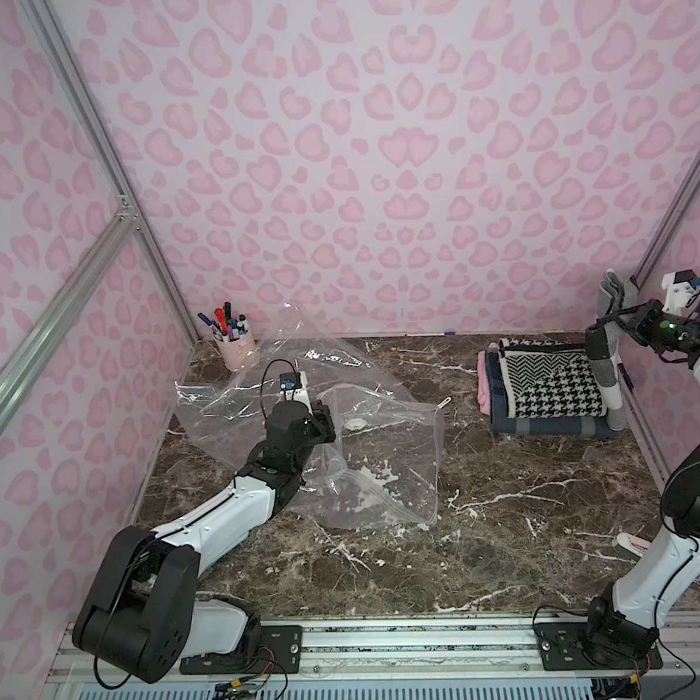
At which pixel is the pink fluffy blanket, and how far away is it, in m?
(483, 392), 1.071 m
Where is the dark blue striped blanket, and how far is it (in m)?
(499, 406), 1.023 m
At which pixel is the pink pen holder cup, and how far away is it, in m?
(242, 354), 1.102 m
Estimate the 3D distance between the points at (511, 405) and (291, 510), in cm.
53.2
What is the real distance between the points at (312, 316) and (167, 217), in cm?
42.5
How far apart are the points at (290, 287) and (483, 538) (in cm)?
76.2
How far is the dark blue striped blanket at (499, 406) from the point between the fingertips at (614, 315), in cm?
31.0
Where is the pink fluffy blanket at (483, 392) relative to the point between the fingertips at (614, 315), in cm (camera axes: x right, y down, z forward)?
-21.9, 16.4, 19.2
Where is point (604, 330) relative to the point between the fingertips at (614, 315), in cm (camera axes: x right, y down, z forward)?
-4.7, 3.6, -5.2
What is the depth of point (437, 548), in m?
0.864
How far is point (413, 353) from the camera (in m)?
1.194
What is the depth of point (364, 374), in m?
1.121
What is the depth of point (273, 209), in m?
0.989
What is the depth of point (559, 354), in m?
1.047
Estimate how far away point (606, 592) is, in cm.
69.1
